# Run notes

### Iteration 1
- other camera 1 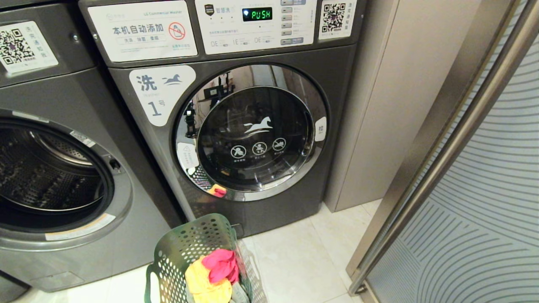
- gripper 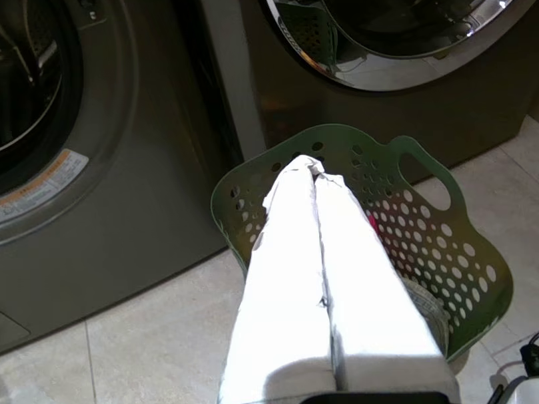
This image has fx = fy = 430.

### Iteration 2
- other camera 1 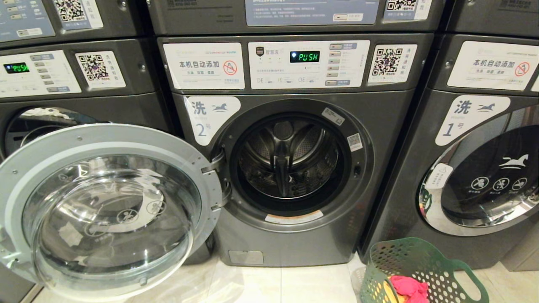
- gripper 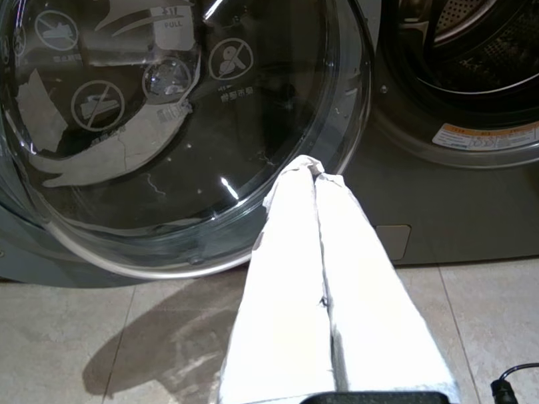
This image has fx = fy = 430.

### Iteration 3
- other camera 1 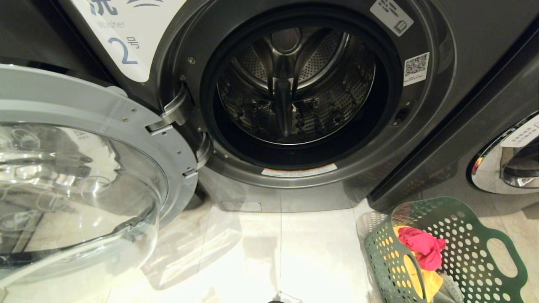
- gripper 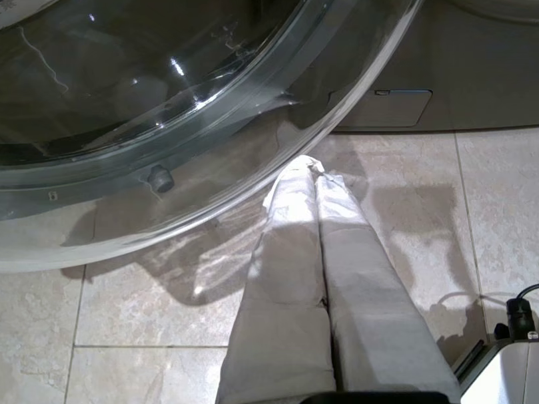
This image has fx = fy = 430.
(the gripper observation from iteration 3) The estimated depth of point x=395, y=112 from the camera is 721 mm.
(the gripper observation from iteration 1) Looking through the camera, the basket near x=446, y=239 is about 580 mm away.
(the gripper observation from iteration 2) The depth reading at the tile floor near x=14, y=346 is 847 mm.
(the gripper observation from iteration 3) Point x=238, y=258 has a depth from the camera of 726 mm.
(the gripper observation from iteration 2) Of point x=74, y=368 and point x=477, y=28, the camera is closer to point x=74, y=368.
